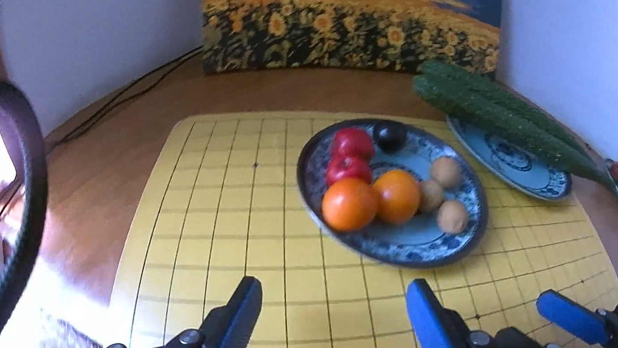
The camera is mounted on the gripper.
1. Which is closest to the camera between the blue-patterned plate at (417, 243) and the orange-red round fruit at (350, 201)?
That's the orange-red round fruit.
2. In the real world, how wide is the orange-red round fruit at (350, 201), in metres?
Probably around 0.031 m.
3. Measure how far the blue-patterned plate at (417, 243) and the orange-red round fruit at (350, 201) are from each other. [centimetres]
Around 6.0 cm, point to point.
